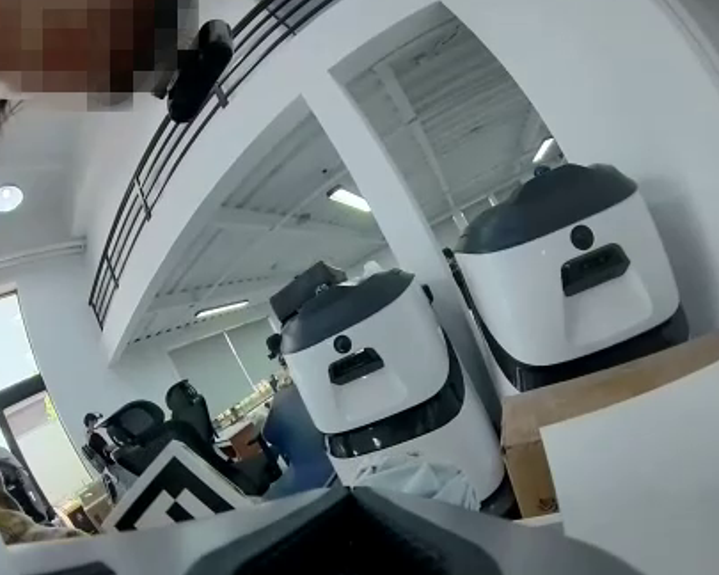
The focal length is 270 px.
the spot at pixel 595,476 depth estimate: 6 in
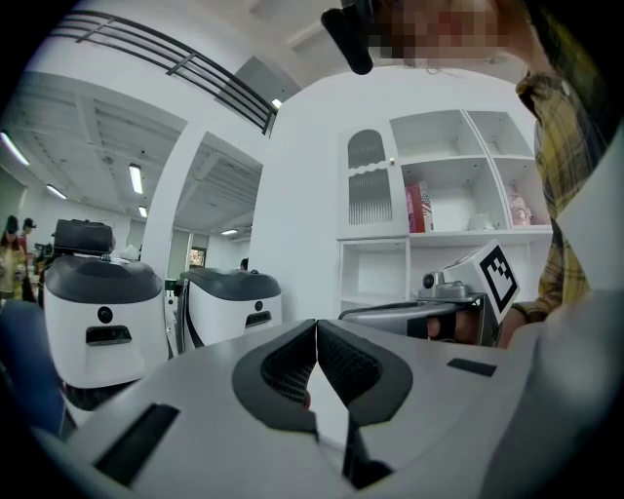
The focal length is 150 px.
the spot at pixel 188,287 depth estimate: 24 in
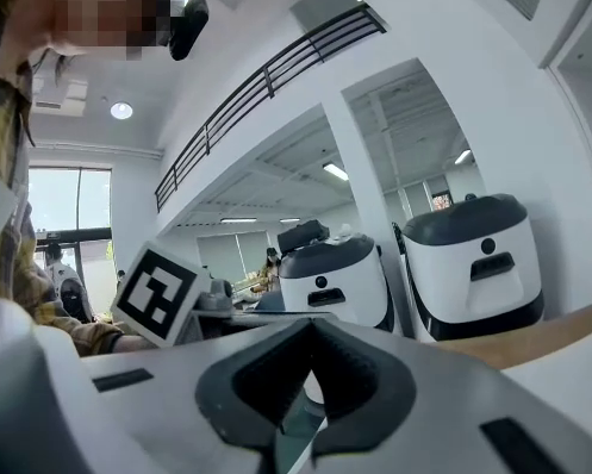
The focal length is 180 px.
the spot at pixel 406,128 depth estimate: 95 in
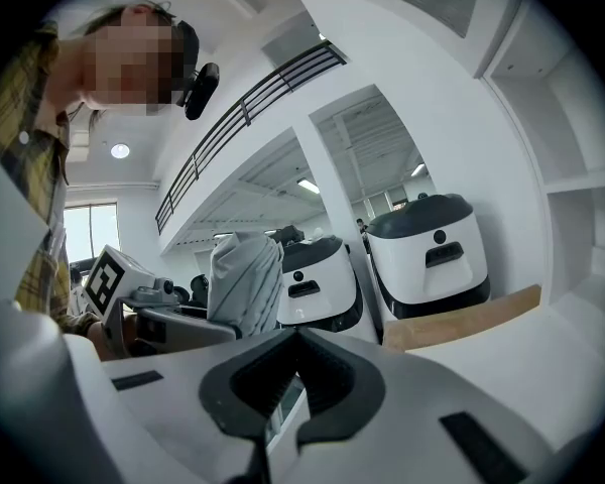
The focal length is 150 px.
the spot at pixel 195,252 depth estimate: 169 in
